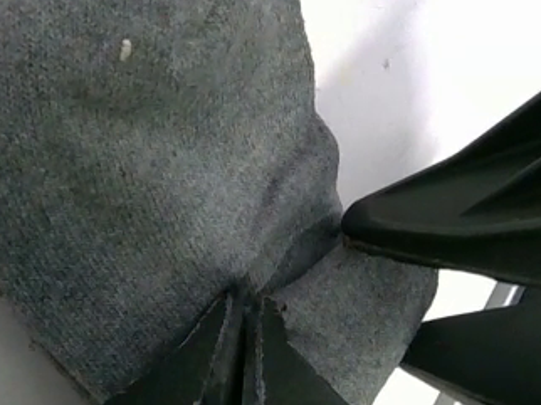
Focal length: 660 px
The spot at pixel (x=204, y=220) has a depth from the camera of one hundred twenty-six millimetres.
Going straight from the spot at pixel (x=237, y=110) to the spot at pixel (x=513, y=57) covers one hundred ninety-one millimetres.
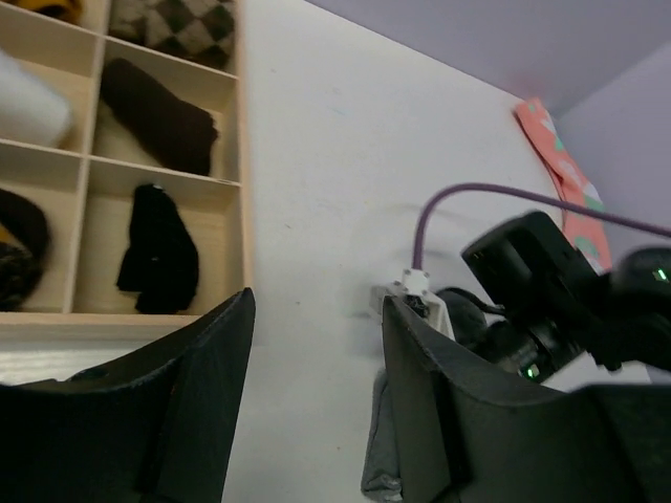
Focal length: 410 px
The spot at pixel (x=175, y=237) has a depth from the camera of three hundred two millimetres.
Going straight from the spot at pixel (x=175, y=237) to the spot at pixel (x=549, y=286) covers two hundred seventy-eight millimetres.
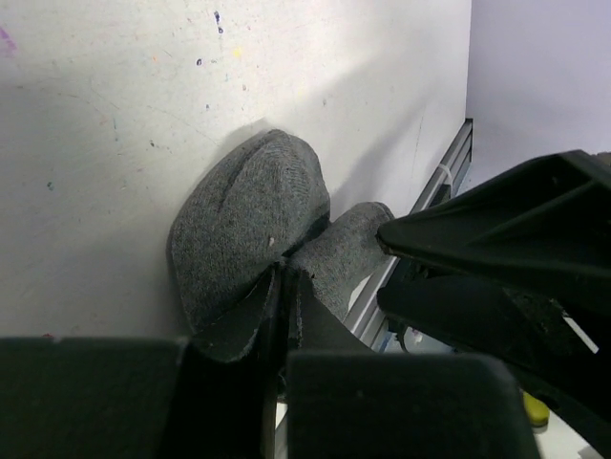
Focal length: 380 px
The spot at pixel (x=327, y=55) has a depth from the camera of one hundred eighty millimetres.
Going straight from the spot at pixel (x=514, y=64) to the spot at pixel (x=327, y=55) covers four hundred fifty-seven millimetres.
